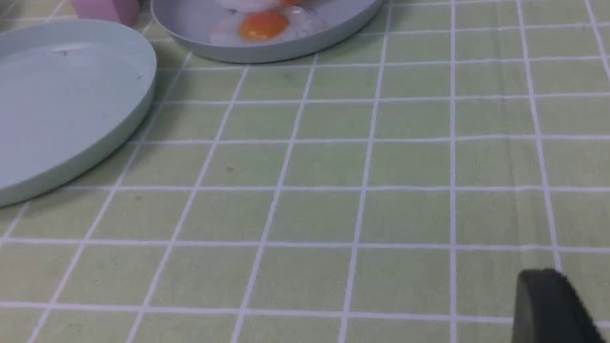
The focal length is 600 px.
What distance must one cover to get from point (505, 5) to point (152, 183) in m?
0.278

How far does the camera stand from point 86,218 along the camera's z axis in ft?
1.146

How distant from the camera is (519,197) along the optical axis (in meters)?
0.302

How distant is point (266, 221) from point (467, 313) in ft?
0.382

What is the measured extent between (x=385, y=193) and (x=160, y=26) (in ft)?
0.877

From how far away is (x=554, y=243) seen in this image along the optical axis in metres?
0.279

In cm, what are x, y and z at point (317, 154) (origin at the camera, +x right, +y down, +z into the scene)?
(0.7, -1.0, 35.4)

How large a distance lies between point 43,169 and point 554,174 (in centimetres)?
29.6

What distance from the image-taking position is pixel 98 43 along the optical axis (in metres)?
0.472

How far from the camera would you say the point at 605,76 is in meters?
0.358

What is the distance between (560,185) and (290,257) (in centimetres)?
14.4

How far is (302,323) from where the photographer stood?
27.4 cm

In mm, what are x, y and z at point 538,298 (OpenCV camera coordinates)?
(37, 20, 95)

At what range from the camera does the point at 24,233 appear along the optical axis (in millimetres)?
348

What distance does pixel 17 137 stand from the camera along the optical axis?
1.351ft

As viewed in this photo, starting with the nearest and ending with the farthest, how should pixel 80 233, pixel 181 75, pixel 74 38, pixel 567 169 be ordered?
1. pixel 567 169
2. pixel 80 233
3. pixel 181 75
4. pixel 74 38

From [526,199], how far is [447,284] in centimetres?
6.7

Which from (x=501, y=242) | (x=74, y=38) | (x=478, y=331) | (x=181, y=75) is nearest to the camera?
(x=478, y=331)

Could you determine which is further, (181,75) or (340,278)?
(181,75)

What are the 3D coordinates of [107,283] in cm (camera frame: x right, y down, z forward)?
(-9.7, 5.6, 31.2)

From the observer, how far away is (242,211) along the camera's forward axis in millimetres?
332

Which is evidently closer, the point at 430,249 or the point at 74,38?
the point at 430,249
